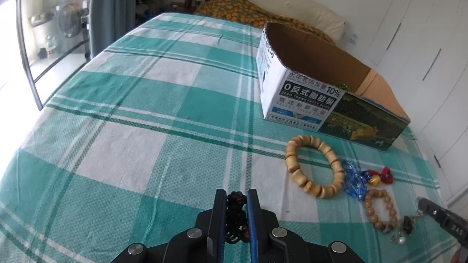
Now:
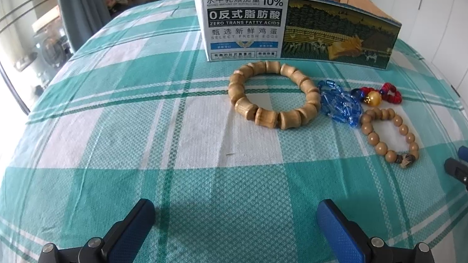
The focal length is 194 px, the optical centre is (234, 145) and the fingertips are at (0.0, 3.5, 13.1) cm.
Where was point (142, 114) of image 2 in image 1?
[213, 157]
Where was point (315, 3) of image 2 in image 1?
[360, 101]
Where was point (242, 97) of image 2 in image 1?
[299, 169]
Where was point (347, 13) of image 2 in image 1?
[376, 111]
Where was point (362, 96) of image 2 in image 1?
[368, 177]
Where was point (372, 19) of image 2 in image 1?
[392, 117]
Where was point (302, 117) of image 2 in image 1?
[333, 192]
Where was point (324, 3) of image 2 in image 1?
[365, 101]
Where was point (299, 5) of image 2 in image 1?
[349, 99]
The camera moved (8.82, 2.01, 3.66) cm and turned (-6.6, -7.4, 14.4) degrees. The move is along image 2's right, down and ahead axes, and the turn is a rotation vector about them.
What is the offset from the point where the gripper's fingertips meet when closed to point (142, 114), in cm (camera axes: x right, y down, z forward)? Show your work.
In image 1: (213, 157)
Lens distortion: too large to triangulate
Depth by eye ~ 16.0 cm
Right of the camera ~ -8.4 cm
Down from the camera ~ -2.9 cm
Offset = (right, down, depth) - fingertips = (-8.4, -2.9, 16.0) - (0.0, 3.5, 13.1) = (-8.4, -6.4, 2.9) cm
Is that point where the fingertips would close? no
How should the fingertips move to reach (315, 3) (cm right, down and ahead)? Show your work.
In image 1: (360, 101)
Lens distortion: too large to triangulate
Depth by eye ~ 14.8 cm
Right of the camera ~ 8.4 cm
Down from the camera ~ -14.8 cm
Offset = (right, down, depth) - fingertips = (8.4, -14.8, 14.8) - (0.0, 3.5, 13.1) = (8.4, -18.3, 1.7) cm
Is that point where the fingertips would close? no
